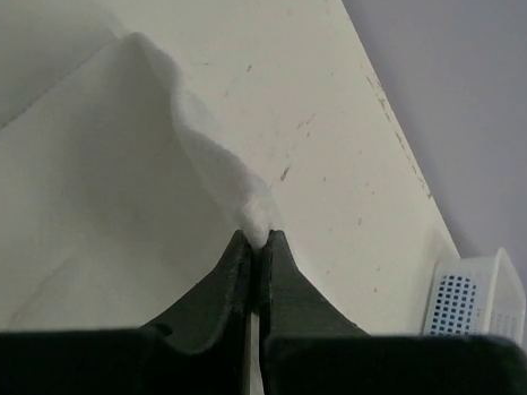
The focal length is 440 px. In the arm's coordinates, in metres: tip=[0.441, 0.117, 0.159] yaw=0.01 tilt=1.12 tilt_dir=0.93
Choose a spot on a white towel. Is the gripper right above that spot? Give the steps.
White towel: at (101, 204)
Going straight down, the gripper lands at: (56, 198)
Error right in the image ≈ 0.027 m
Error up in the image ≈ -0.006 m
Image right, in the arm's axes = (cos(yaw), sin(yaw)) = (cos(0.01), sin(0.01)) = (1.000, 0.010)
Image up, in the arm's axes = (-sin(yaw), cos(yaw)) = (-0.010, 1.000)
Move = error right × image right + error up × image up = 0.027 × (1.000, 0.010) + (-0.006) × (-0.010, 1.000) = (0.027, -0.006) m
New position = tip + move = (0.441, 0.117) + (0.027, -0.006) = (0.468, 0.111) m
Distance to move = √(0.027² + (-0.006)²) = 0.028 m
Lined up (within 0.02 m)? 0.028 ≥ 0.02, so no
